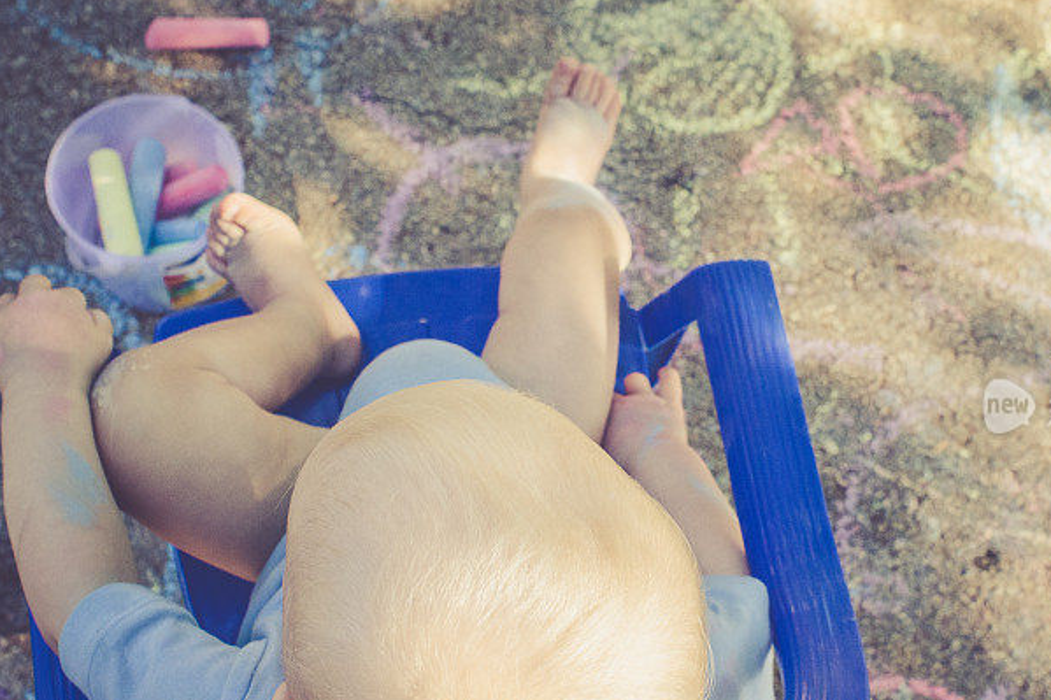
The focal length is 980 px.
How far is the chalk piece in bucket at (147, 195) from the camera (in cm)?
103.8
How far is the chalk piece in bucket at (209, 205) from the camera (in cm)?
106.7
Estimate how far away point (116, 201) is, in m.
1.007
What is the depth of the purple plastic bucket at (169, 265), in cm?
104.4
